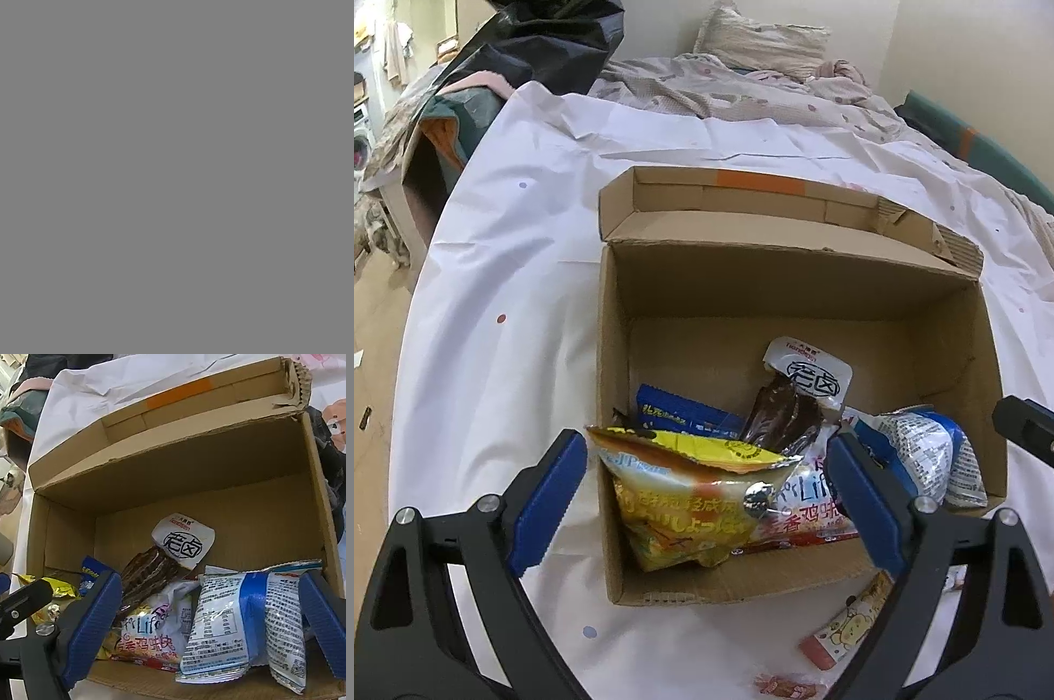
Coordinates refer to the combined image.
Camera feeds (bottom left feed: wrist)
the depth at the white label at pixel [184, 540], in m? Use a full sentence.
Along the camera's viewing axis, the white label at pixel [184, 540] is 0.258 m out.
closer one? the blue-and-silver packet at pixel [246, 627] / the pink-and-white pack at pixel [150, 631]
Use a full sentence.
Looking at the blue-and-silver packet at pixel [246, 627] and the pink-and-white pack at pixel [150, 631], what sits nearer the lens is the blue-and-silver packet.
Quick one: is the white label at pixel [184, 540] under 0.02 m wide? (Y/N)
N
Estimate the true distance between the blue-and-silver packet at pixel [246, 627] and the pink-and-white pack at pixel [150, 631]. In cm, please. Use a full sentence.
From the blue-and-silver packet at pixel [246, 627] to the pink-and-white pack at pixel [150, 631] it is 9.6 cm.
